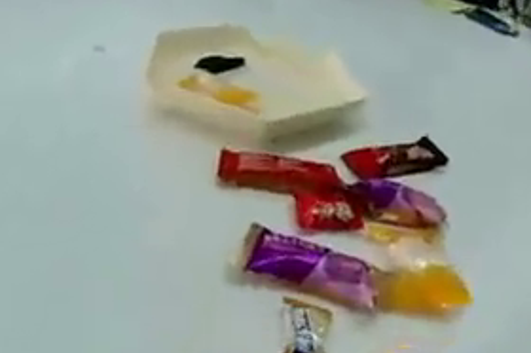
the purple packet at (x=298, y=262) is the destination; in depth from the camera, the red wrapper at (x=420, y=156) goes closer
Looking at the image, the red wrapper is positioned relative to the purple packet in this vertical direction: up.
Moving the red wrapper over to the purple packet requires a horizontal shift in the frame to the left.
